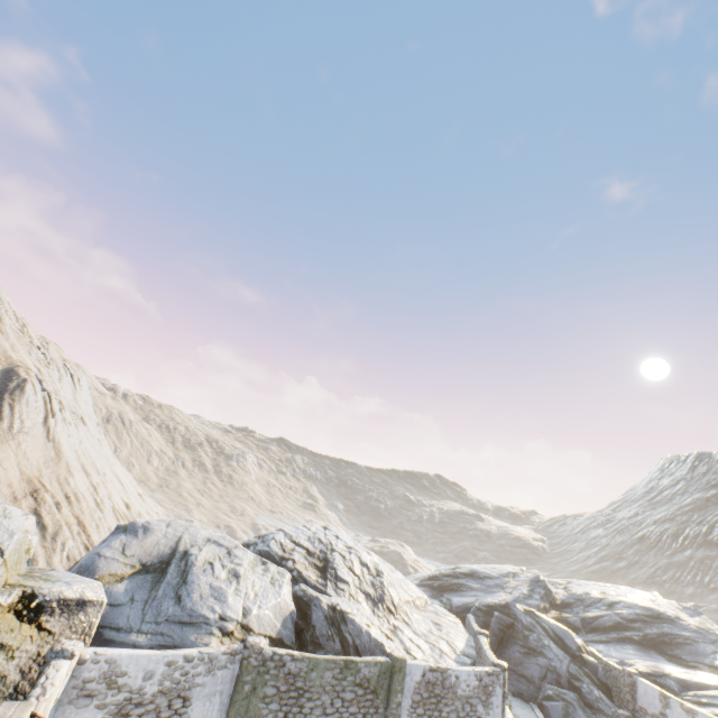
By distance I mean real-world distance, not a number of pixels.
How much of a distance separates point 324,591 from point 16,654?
1422cm

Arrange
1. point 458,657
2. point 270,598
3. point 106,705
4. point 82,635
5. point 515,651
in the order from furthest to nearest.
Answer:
1. point 515,651
2. point 458,657
3. point 270,598
4. point 82,635
5. point 106,705

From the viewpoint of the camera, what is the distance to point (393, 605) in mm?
23422

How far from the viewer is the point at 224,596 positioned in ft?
50.3

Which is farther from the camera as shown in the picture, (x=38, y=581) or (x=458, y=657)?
(x=458, y=657)

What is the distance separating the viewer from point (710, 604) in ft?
238

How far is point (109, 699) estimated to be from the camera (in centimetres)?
1066

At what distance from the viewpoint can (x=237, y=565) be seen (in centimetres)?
1761

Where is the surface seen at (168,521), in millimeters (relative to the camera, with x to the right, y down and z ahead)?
(-10304, 8784, 19453)

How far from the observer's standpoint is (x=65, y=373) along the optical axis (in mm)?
63750

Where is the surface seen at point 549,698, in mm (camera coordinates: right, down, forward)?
(11463, 20457, 21641)

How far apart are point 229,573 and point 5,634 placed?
812 cm

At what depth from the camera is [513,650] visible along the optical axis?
24672mm

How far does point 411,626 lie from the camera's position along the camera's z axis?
22.5 meters

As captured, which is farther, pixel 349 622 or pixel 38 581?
pixel 349 622

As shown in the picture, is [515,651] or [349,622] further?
[515,651]

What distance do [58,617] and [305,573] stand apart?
13.3m

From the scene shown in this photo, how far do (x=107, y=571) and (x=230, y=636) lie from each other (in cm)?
588

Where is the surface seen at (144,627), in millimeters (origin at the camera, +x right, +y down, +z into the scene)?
(-7854, 9823, 13125)

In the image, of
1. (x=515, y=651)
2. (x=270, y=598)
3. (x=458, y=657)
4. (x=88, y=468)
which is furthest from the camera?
(x=88, y=468)

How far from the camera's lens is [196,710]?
12.0 meters

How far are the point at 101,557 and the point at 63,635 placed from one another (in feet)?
15.1

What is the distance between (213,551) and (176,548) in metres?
1.76
